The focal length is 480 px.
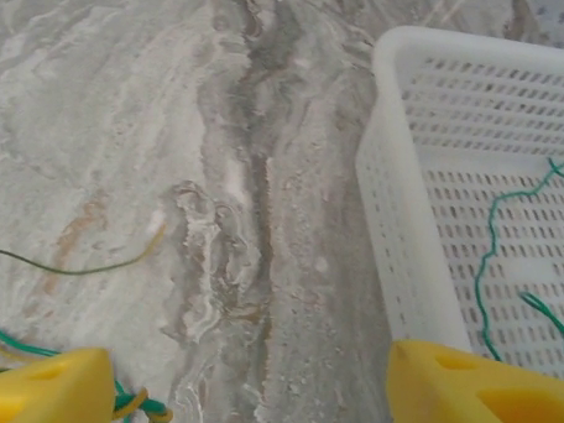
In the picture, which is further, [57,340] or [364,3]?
[364,3]

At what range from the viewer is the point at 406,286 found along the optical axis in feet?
0.938

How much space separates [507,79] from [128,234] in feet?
0.928

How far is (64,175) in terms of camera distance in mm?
293

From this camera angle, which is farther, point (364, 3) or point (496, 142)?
point (364, 3)

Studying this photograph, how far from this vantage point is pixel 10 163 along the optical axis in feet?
0.928

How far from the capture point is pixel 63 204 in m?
0.286

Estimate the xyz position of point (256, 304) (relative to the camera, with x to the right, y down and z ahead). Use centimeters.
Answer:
(-1.6, 5.8, 30.7)

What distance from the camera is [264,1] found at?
419 millimetres

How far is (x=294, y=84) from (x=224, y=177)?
11.1 cm

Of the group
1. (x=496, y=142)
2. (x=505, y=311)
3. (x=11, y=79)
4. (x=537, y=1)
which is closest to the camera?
(x=11, y=79)

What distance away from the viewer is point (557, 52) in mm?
347

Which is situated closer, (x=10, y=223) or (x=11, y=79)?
(x=10, y=223)

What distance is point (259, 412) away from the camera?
0.282 meters

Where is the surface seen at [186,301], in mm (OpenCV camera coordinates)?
(-58, 54, 291)

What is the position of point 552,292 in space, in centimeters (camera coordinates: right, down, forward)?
(20.8, 6.2, 39.2)

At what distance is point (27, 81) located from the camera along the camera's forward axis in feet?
1.011

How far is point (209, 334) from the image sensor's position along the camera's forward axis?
0.288 metres

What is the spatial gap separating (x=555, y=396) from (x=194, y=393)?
0.231 metres

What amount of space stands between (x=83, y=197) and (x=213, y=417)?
5.94 inches

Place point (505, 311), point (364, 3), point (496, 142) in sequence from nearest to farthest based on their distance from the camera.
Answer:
point (505, 311) → point (496, 142) → point (364, 3)

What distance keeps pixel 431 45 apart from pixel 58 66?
0.251 m

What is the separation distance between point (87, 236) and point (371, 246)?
19.5cm
